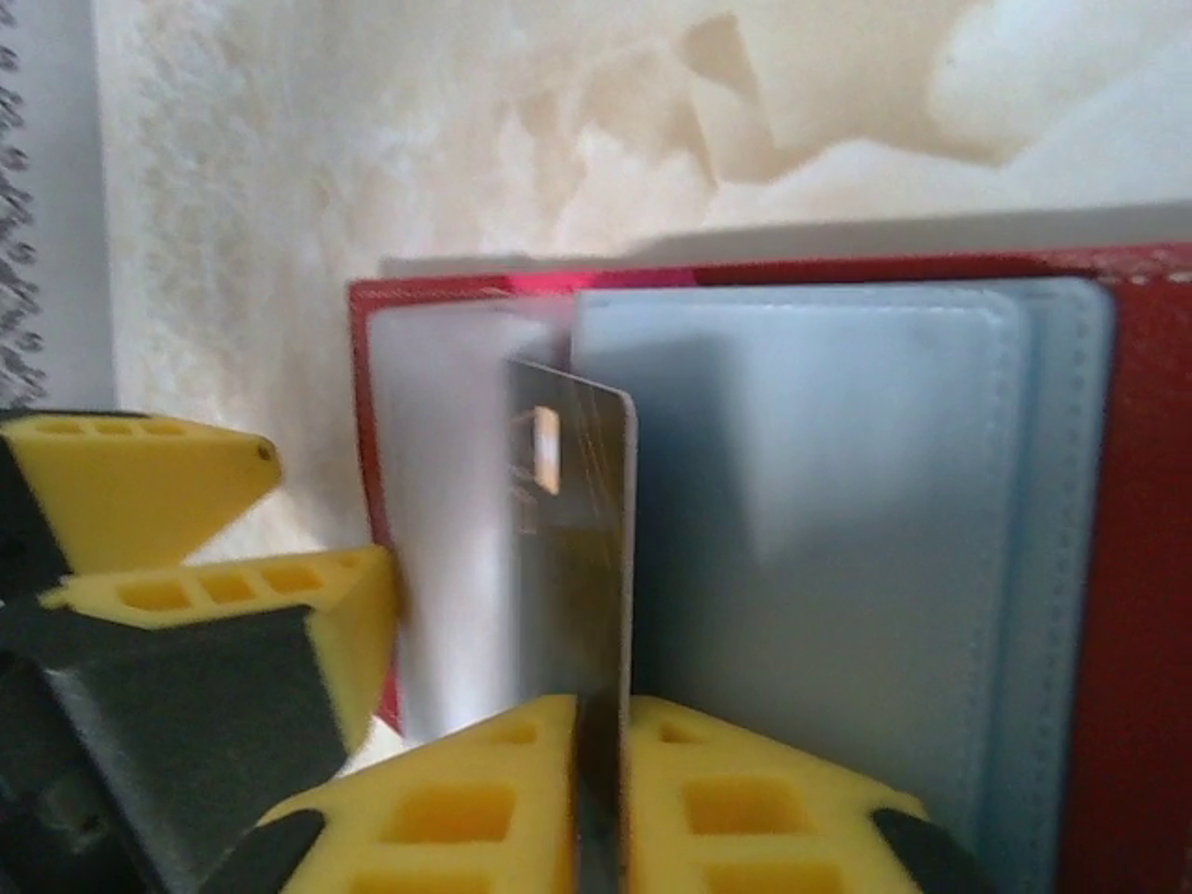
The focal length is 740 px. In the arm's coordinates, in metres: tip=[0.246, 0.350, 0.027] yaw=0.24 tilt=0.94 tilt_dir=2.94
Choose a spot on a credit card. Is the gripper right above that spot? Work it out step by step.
Credit card: pixel (568, 542)
Going straight down, the gripper lands at: (688, 697)
Offset right in the image ≈ -0.008 m
Offset up in the image ≈ 0.023 m
Image right, in the arm's axes = (cos(yaw), sin(yaw)) = (cos(0.24), sin(0.24)) = (0.971, 0.238)
Image up, in the arm's axes = (-sin(yaw), cos(yaw)) = (-0.238, 0.971)
Move = offset right × image right + offset up × image up = -0.008 × (0.971, 0.238) + 0.023 × (-0.238, 0.971) = (-0.013, 0.020) m
New position = tip + move = (0.246, 0.350) + (-0.013, 0.020) = (0.233, 0.370) m
Distance to move = √((-0.013)² + 0.020²) = 0.024 m
Lined up (within 0.02 m)? 0.024 ≥ 0.02, so no
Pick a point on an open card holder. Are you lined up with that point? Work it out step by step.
Open card holder: pixel (1140, 559)
Going straight down, the gripper lands at: (688, 697)
Offset right in the image ≈ 0.052 m
Offset up in the image ≈ 0.029 m
Image right, in the arm's axes = (cos(yaw), sin(yaw)) = (cos(0.24), sin(0.24)) = (0.971, 0.238)
Image up, in the arm's axes = (-sin(yaw), cos(yaw)) = (-0.238, 0.971)
Move = offset right × image right + offset up × image up = 0.052 × (0.971, 0.238) + 0.029 × (-0.238, 0.971) = (0.044, 0.041) m
New position = tip + move = (0.246, 0.350) + (0.044, 0.041) = (0.290, 0.391) m
Distance to move = √(0.044² + 0.041²) = 0.060 m
Lined up (within 0.02 m)? 0.060 ≥ 0.02, so no
